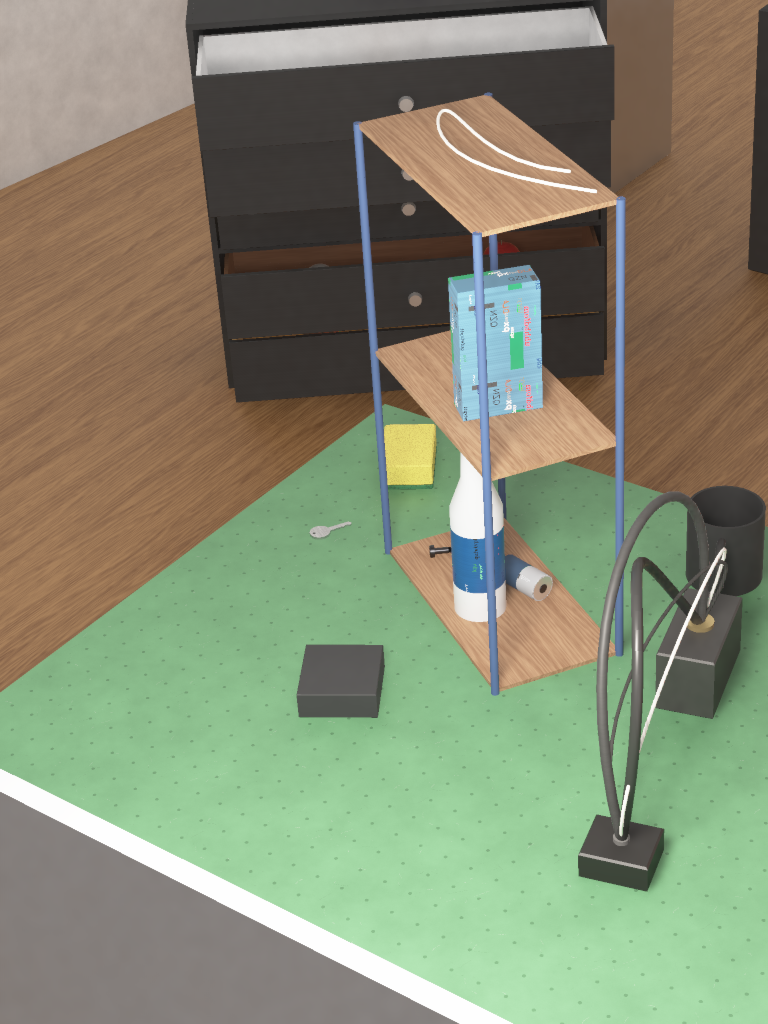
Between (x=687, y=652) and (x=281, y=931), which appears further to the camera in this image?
(x=687, y=652)

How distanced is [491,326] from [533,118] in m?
1.591

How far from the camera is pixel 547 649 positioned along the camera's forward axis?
2.281 metres

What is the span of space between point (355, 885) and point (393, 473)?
70.7 cm

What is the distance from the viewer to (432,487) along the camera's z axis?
257.8 cm

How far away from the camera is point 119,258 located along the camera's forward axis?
4.687m

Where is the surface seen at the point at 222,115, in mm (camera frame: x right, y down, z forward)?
(-284, -697, 3587)

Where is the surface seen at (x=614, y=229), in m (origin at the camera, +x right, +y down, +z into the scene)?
(0.526, -0.644, 4.655)

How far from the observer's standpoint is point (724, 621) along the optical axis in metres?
2.188

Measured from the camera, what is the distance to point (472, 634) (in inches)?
91.05

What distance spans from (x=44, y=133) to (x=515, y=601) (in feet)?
10.141

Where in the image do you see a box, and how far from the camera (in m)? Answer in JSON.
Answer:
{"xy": [503, 342], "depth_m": 2.129}

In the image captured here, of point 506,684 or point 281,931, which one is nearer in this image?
point 281,931

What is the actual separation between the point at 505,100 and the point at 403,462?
4.060 feet

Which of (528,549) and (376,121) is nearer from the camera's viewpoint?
(376,121)

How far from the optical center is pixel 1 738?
2218mm

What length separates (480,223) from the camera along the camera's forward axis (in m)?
1.942

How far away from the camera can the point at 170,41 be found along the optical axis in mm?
5300
